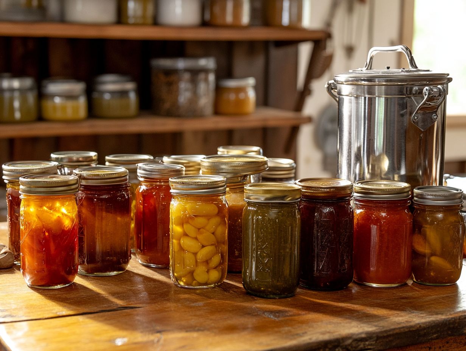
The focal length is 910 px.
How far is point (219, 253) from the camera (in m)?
1.178
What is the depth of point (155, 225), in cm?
125.2
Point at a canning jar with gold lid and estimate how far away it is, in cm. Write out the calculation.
Pixel: (198, 231)
Edge pixels: (198, 287), (199, 175)
Span in pixels = sqrt((199 - 198)**2 + (287 - 175)**2) = 112 px
Real span ~ 14.3 cm
Depth = focal length * real span / span in pixels = 910 * 14.3 / 112 = 116.2 cm
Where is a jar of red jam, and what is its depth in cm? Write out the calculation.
Pixel: (326, 233)
Edge pixels: (324, 178), (327, 289)
Span in pixels = sqrt((327 - 324)**2 + (289 - 178)**2) = 111 px
Real span ~ 14.3 cm
Depth = focal length * real span / span in pixels = 910 * 14.3 / 111 = 117.2 cm
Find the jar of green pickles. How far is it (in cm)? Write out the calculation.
Pixel: (271, 239)
Edge pixels: (270, 297), (272, 182)
Span in pixels = sqrt((272 - 270)**2 + (297 - 182)**2) = 115 px
Real span ~ 14.3 cm
Depth = focal length * real span / span in pixels = 910 * 14.3 / 115 = 113.2 cm
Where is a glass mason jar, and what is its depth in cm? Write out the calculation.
Pixel: (234, 194)
Edge pixels: (233, 154), (236, 272)
Span in pixels = sqrt((236 - 233)**2 + (272 - 154)**2) = 118 px
Real span ~ 16.0 cm
Depth = focal length * real span / span in pixels = 910 * 16.0 / 118 = 123.4 cm
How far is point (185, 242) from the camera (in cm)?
116.3
